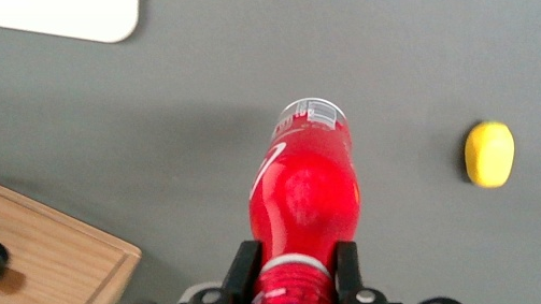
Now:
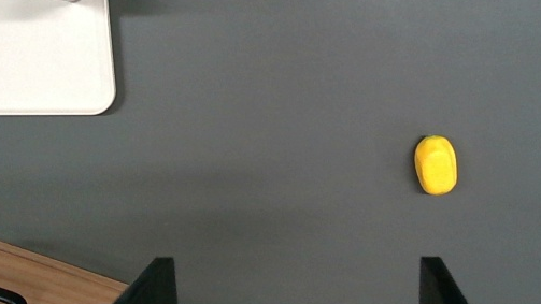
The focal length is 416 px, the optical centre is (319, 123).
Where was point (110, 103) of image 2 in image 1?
[129, 30]
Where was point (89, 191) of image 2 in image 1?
[91, 131]
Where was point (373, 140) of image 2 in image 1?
[425, 117]
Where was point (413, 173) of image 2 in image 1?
[460, 159]
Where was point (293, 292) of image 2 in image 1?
hidden
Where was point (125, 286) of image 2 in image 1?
[120, 242]
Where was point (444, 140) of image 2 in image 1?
[505, 128]
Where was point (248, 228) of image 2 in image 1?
hidden
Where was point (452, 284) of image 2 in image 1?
on the gripper
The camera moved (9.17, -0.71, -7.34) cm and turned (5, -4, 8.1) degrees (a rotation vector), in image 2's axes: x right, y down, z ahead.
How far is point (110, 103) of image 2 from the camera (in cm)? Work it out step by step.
Same point in image 1: (129, 30)
Lens distortion: small
Corrected for the turn = (129, 30) rotated by (-5, 4, -8.1) degrees = (157, 94)
Parallax in x = 157 - 110 = 47 px
Pixels from centre = 157 - 319 = -162 px
Depth = (focal length · move right - pixels from centre · move ahead) / parallax = (416 · 9.17 - (-162) · (-7.34)) / 47 = (3814.72 - 1189.08) / 47 = 2625.64 / 47 = 55.9 cm
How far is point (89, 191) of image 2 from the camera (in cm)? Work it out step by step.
Same point in image 1: (91, 131)
Lens distortion: small
Corrected for the turn = (91, 131) rotated by (-5, 4, -8.1) degrees = (131, 196)
Parallax in x = 131 - 89 = 42 px
Pixels from centre = 131 - 319 = -188 px
Depth = (focal length · move right - pixels from centre · move ahead) / parallax = (416 · 9.17 - (-188) · (-7.34)) / 42 = (3814.72 - 1379.92) / 42 = 2434.8 / 42 = 58.0 cm
